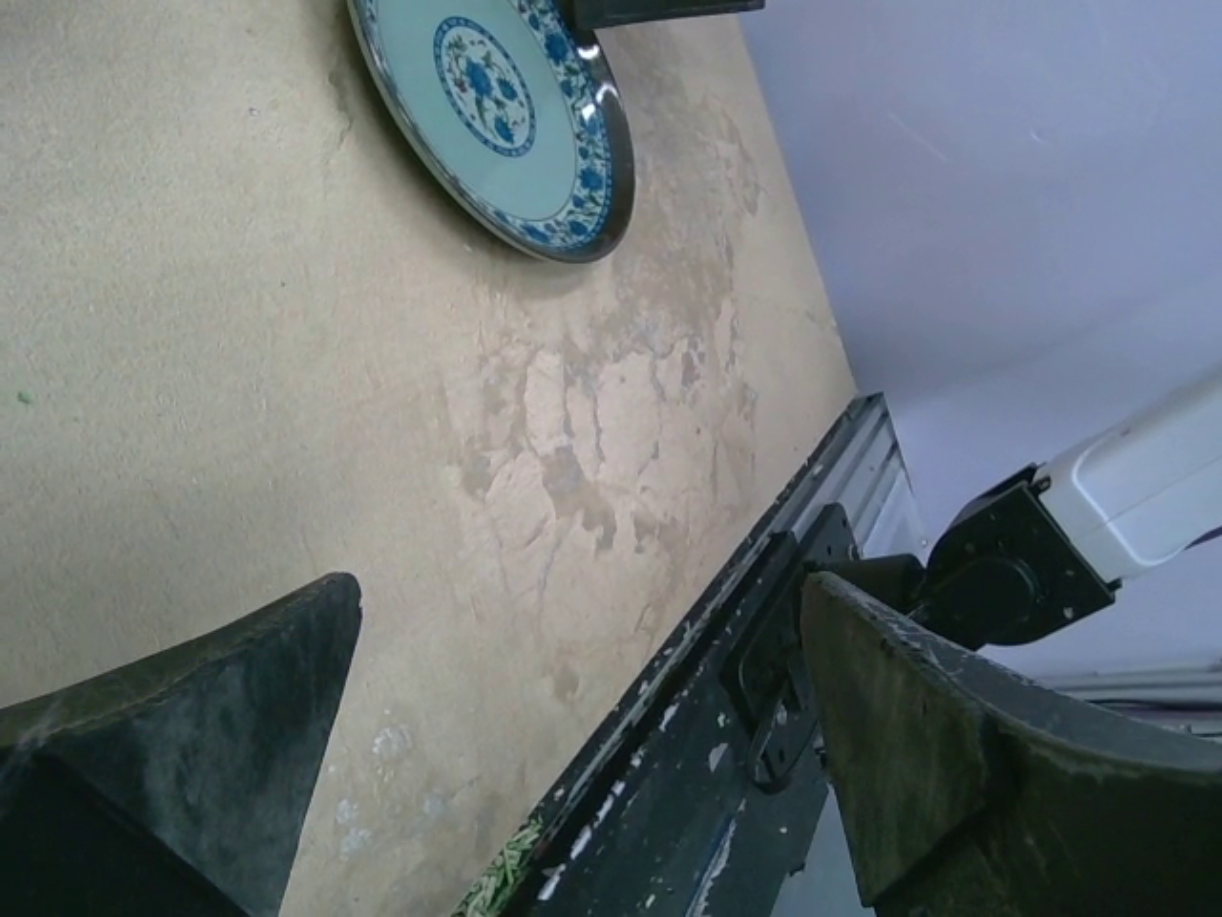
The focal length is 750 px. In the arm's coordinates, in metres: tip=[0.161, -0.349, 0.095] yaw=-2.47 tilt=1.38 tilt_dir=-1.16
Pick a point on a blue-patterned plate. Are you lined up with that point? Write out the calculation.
Blue-patterned plate: at (503, 96)
Where the gripper would land if it went straight down: (333, 639)
Gap right in the picture ≈ 0.028 m
Gap up in the picture ≈ 0.217 m
Picture right, in the arm's axes = (cos(yaw), sin(yaw)) = (cos(-2.47), sin(-2.47)) = (-0.783, -0.622)
Picture up, in the arm's axes = (-sin(yaw), cos(yaw)) = (0.622, -0.783)
Move = gap right × picture right + gap up × picture up = 0.028 × (-0.783, -0.622) + 0.217 × (0.622, -0.783) = (0.113, -0.187) m
Target = tip + move = (0.161, -0.349) + (0.113, -0.187) = (0.274, -0.536) m
Length of the move = √(0.113² + (-0.187)²) = 0.218 m
Lined up (within 0.02 m)? 0.218 ≥ 0.02, so no
